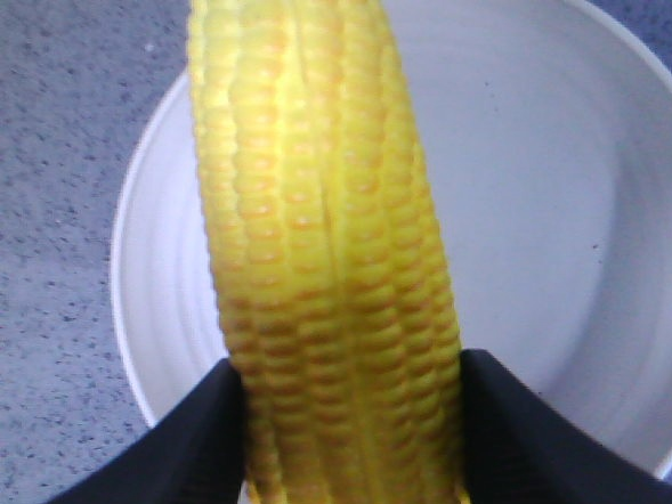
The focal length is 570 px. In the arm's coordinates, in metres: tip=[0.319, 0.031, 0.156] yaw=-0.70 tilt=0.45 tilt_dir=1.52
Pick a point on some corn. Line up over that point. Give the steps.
Corn: pixel (328, 262)
Where the gripper would land: (351, 390)
Gap right in the picture: about 0.003 m
Gap up in the picture: about 0.029 m
Picture right, in the arm's axes = (cos(yaw), sin(yaw)) = (cos(-0.70), sin(-0.70)) = (0.765, -0.644)
Picture up, in the arm's axes = (-sin(yaw), cos(yaw)) = (0.644, 0.765)
Move = gap right * picture right + gap up * picture up = 0.003 * (0.765, -0.644) + 0.029 * (0.644, 0.765) = (0.021, 0.020) m
Target = tip + move = (0.319, 0.031) + (0.021, 0.020) = (0.340, 0.051) m
Distance to move = sqrt(0.021^2 + 0.020^2) = 0.029 m
Lined up to begin with (within 0.02 m)? 0.029 >= 0.02, so no
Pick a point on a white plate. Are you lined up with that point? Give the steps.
White plate: pixel (579, 179)
Where the gripper would land: (351, 390)
Gap right in the picture: about 0.053 m
Gap up in the picture: about 0.051 m
Picture right, in the arm's axes = (cos(yaw), sin(yaw)) = (cos(-0.70), sin(-0.70)) = (0.765, -0.644)
Picture up, in the arm's axes = (-sin(yaw), cos(yaw)) = (0.644, 0.765)
Move = gap right * picture right + gap up * picture up = 0.053 * (0.765, -0.644) + 0.051 * (0.644, 0.765) = (0.073, 0.005) m
Target = tip + move = (0.319, 0.031) + (0.073, 0.005) = (0.392, 0.036) m
Distance to move = sqrt(0.073^2 + 0.005^2) = 0.073 m
Lined up (within 0.02 m)? 0.073 >= 0.02, so no
